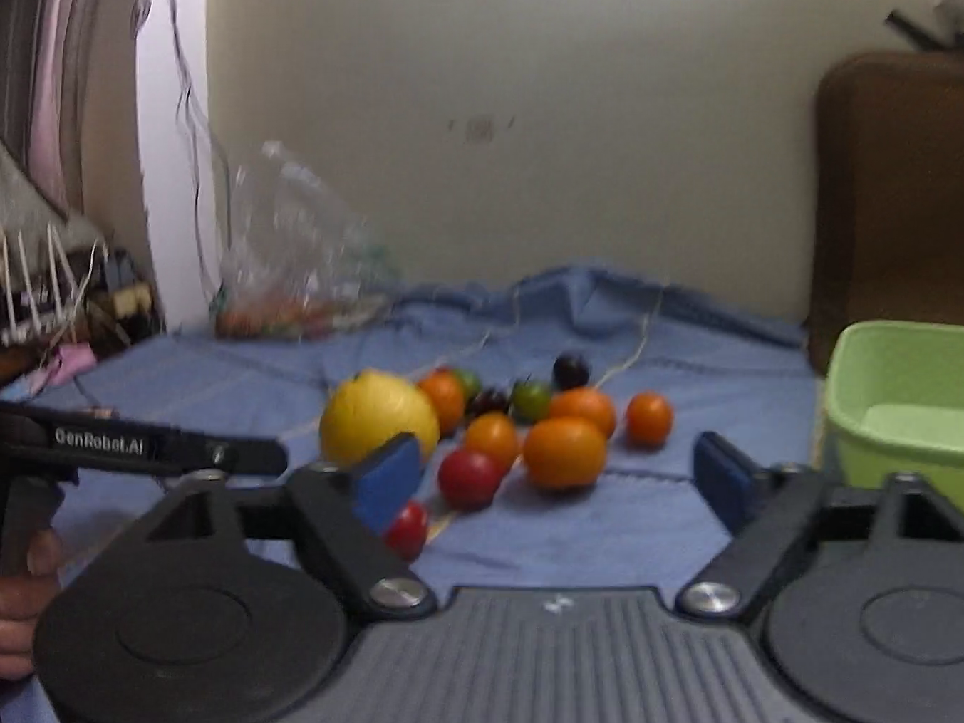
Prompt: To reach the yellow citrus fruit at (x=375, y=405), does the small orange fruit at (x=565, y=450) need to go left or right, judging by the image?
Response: left

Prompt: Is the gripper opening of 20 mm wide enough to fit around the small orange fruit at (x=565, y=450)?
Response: no

